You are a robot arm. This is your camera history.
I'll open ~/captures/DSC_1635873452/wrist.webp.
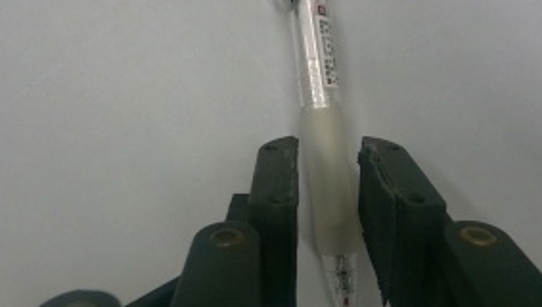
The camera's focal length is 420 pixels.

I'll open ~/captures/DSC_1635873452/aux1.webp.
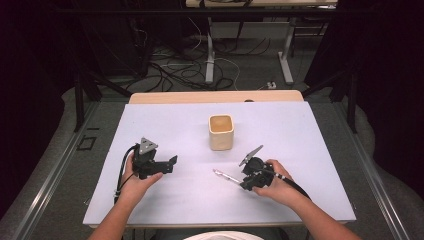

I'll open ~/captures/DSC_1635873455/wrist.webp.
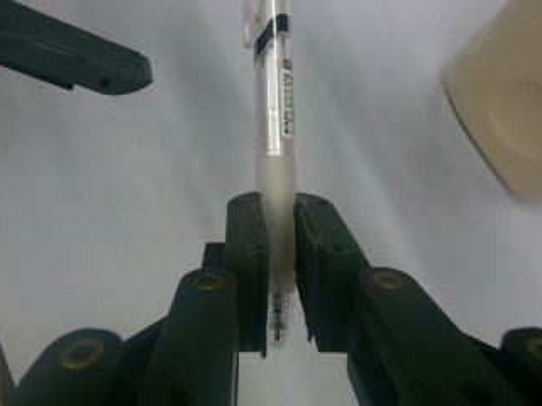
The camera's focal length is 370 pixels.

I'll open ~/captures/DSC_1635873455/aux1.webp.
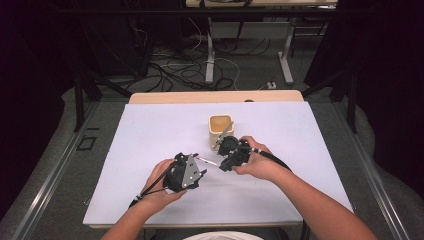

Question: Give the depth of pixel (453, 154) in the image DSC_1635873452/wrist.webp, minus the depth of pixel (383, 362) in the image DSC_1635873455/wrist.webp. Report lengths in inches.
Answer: 2.3

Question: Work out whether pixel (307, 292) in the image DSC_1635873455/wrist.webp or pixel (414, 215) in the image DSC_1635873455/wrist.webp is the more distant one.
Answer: pixel (414, 215) in the image DSC_1635873455/wrist.webp

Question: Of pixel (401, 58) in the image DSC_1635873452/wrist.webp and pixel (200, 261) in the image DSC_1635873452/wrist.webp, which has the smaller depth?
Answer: pixel (200, 261) in the image DSC_1635873452/wrist.webp

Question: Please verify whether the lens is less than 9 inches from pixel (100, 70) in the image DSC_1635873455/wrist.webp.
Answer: yes

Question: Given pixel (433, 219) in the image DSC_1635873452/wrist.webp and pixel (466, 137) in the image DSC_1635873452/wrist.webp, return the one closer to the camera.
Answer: pixel (433, 219) in the image DSC_1635873452/wrist.webp

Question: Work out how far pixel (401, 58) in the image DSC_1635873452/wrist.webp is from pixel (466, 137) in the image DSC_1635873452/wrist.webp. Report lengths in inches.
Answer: 1.2

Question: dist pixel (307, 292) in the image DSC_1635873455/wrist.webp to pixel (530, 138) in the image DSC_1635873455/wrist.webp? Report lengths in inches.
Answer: 4.6

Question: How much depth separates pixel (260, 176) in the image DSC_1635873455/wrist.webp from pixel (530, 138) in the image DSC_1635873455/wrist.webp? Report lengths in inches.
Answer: 2.1

